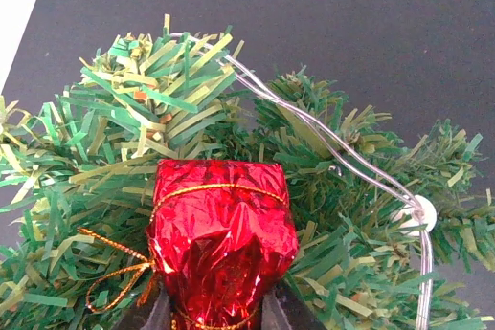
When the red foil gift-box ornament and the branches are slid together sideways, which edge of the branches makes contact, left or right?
right
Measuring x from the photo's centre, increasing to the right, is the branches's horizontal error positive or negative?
negative
